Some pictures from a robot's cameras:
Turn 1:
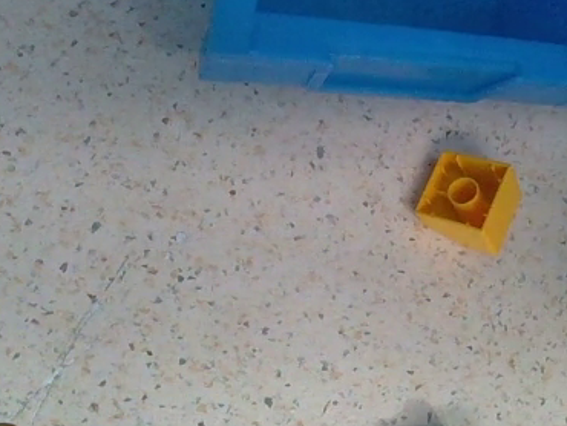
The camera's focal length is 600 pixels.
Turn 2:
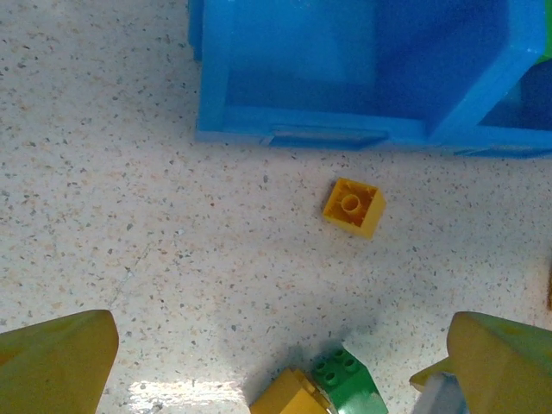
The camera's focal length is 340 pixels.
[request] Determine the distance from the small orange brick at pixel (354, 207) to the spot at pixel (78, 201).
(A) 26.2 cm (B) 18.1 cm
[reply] (B) 18.1 cm
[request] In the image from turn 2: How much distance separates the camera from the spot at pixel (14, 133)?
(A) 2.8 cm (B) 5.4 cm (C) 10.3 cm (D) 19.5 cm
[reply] (D) 19.5 cm
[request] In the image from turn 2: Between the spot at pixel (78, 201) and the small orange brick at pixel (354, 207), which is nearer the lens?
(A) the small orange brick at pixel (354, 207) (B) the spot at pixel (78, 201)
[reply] (B) the spot at pixel (78, 201)
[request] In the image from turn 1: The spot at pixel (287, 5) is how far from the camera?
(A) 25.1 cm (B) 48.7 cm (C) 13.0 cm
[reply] (A) 25.1 cm
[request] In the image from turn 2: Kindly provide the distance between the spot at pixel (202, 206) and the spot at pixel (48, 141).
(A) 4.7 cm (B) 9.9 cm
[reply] (B) 9.9 cm
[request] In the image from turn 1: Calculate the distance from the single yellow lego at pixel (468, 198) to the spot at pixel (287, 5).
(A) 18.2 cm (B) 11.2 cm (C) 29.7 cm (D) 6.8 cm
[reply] (B) 11.2 cm
